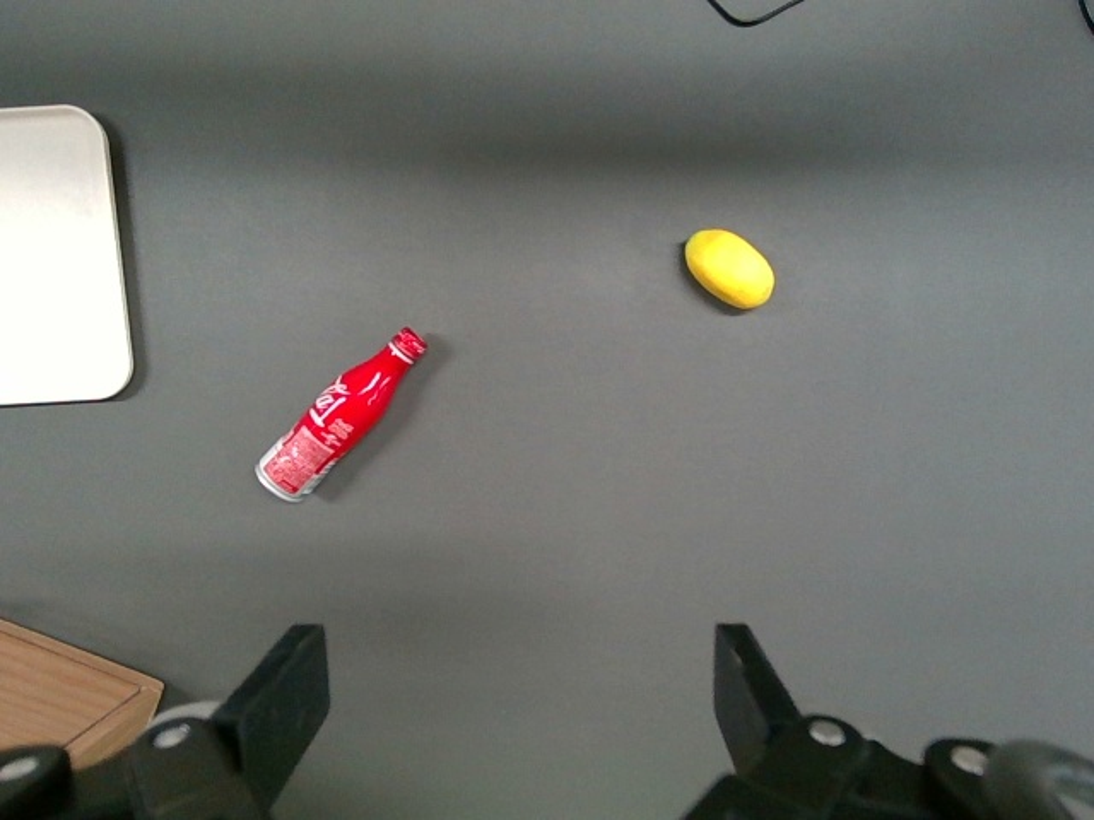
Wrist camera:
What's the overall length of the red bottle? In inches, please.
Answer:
7.0
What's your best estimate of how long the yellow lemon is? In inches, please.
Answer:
3.0
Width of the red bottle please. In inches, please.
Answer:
1.8
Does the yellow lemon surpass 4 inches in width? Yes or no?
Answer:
No.
